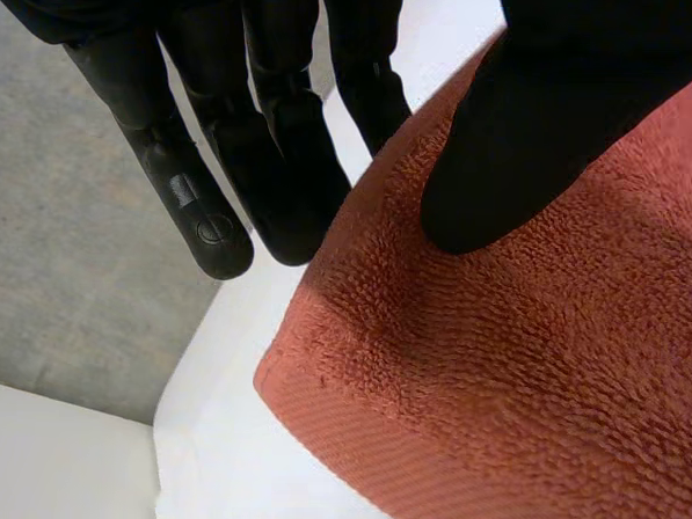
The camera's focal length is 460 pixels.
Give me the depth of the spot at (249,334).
451 mm

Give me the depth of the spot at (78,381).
548 mm

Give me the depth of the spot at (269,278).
475 mm

